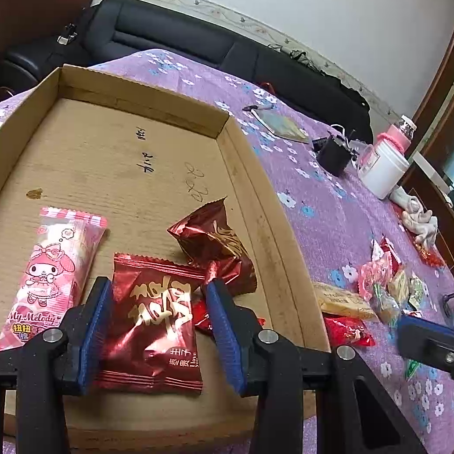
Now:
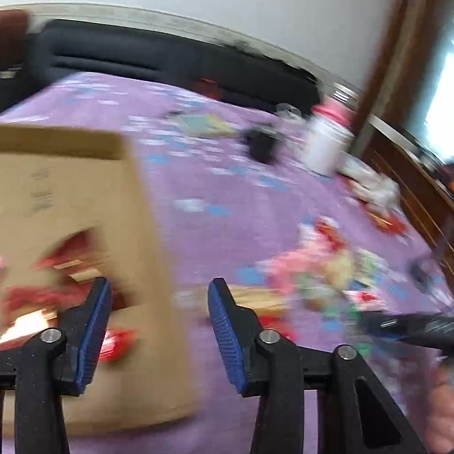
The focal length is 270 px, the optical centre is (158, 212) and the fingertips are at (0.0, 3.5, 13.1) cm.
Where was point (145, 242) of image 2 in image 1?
[267, 227]
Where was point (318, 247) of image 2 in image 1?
[384, 263]
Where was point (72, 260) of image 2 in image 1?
[205, 233]
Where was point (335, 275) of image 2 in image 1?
[397, 293]
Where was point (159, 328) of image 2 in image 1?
[290, 318]
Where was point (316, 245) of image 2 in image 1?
[383, 261]
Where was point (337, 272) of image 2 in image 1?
[398, 290]
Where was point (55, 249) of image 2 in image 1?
[190, 217]
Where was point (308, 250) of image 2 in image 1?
[379, 265]
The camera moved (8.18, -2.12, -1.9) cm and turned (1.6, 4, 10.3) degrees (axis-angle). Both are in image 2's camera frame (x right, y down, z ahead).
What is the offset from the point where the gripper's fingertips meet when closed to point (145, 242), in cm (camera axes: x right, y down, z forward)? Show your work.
Same point in image 1: (267, 227)
Lens distortion: small
Without the rotation = (267, 227) rotated by (-1.6, -4, -10.3) degrees = (247, 216)
Shift in x = 247 - 145 = 102 px
Pixels from centre = 247 - 158 = 89 px
Depth = (focal length * move right - pixels from centre * move ahead) / shift = (270 * 8.18 - 89 * (-1.9)) / 102 = (2208.6 - (-169.1)) / 102 = 2377.7 / 102 = 23.3 cm
Right of the camera = (x - centre x) * depth / focal length = (145 - 158) * 23.3 / 270 = -1.1 cm
Down from the camera = (y - centre y) * depth / focal length = (242 - 212) * 23.3 / 270 = 2.6 cm
From the fingertips = (right, down, depth) - fingertips = (-1.1, 2.6, 23.3) - (0.0, 3.5, 13.1) = (-1.1, -0.9, 10.2) cm
Between the fingers? no
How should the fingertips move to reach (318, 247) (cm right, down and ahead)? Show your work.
Same point in image 1: (384, 263)
Lens distortion: too large to triangulate
Depth ~ 27.1 cm
Right of the camera ~ 18.4 cm
Down from the camera ~ 4.0 cm
From the fingertips = (right, down, depth) - fingertips = (18.4, 4.0, 27.1) - (0.0, 3.5, 13.1) = (18.4, 0.5, 14.0) cm
Between the fingers? no
